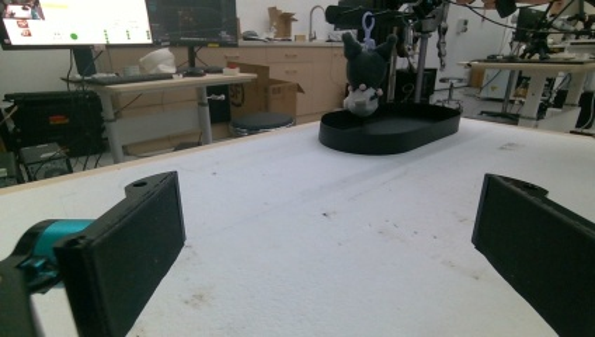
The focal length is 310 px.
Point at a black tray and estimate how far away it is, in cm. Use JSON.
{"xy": [380, 135], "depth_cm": 40.3}
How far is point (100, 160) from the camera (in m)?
2.244
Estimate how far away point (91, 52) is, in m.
1.468
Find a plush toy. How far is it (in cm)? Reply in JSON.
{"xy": [366, 61], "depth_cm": 47.5}
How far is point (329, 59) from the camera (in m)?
3.264
